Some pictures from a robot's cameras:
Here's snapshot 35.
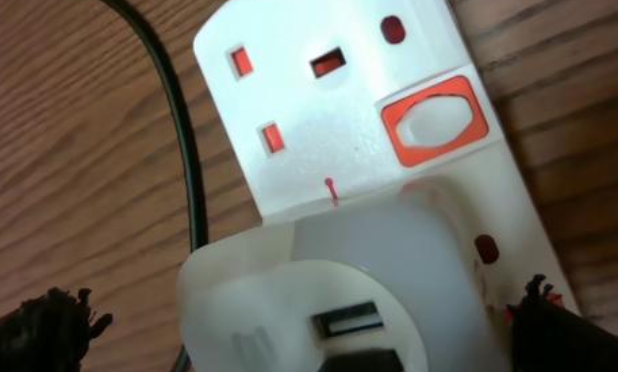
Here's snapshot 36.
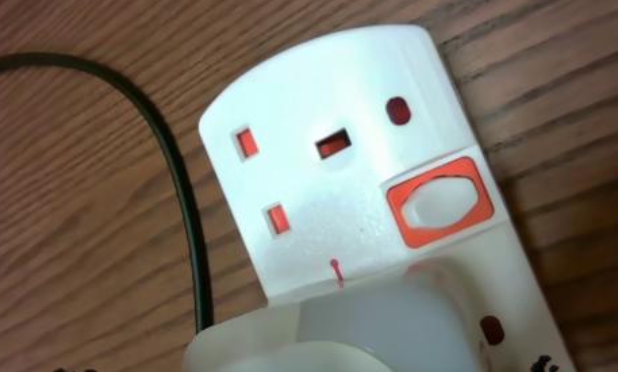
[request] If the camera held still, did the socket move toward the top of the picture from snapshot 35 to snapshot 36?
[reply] No
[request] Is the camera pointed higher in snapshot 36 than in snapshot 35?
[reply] Yes
